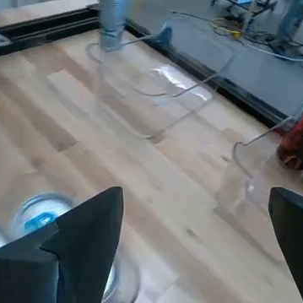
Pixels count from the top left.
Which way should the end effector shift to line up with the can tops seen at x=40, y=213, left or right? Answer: Going by the photo, left.
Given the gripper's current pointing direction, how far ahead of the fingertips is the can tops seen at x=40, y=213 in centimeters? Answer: Estimated 9.8 centimeters.
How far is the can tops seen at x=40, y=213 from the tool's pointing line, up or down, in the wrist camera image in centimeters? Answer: Looks like 7.3 centimeters down.
